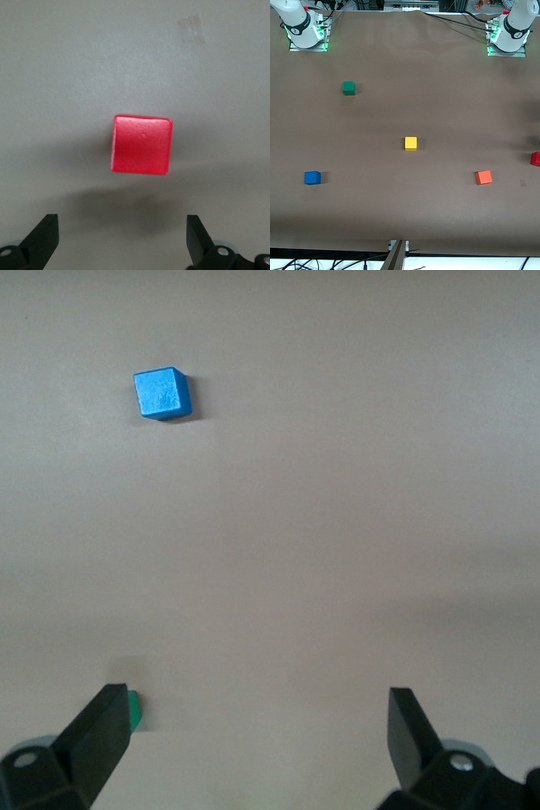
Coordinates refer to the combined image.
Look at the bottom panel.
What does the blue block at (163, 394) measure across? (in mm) 64 millimetres
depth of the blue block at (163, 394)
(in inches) 19.9 inches
